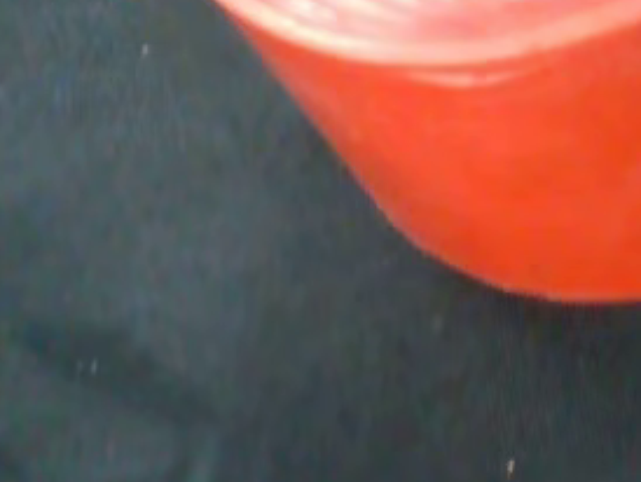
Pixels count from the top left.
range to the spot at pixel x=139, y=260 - 20.9 centimetres
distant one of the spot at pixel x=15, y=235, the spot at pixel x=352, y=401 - The spot at pixel x=15, y=235
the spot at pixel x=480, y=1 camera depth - 16.2 centimetres
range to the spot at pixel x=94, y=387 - 20.1 centimetres
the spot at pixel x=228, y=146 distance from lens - 21.3 centimetres
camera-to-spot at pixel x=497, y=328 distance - 17.7 centimetres
